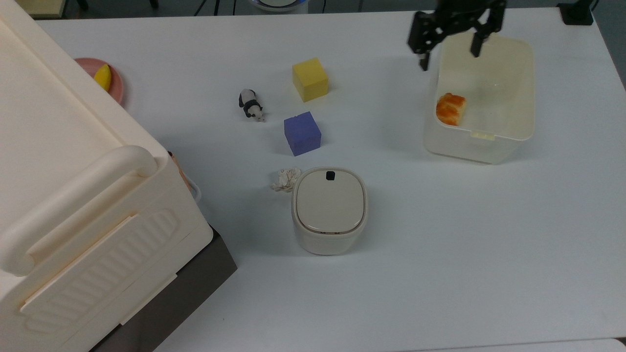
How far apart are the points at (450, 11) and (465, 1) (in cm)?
3.6
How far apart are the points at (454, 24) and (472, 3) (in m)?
0.046
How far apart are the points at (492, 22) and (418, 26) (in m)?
0.141
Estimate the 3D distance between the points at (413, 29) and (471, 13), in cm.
8.8
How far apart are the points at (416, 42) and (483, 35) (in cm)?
12.0
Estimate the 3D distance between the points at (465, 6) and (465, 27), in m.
0.064
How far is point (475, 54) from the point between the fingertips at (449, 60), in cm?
4.4
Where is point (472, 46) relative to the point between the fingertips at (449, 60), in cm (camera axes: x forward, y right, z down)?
0.0, 3.9, -2.3
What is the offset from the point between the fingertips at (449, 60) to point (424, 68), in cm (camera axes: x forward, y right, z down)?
-1.5, -4.6, 1.7
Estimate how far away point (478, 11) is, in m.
0.668
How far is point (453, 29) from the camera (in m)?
0.669
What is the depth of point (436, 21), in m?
0.663
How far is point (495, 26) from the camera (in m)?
0.698
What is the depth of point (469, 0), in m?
0.616
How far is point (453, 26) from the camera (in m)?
0.664
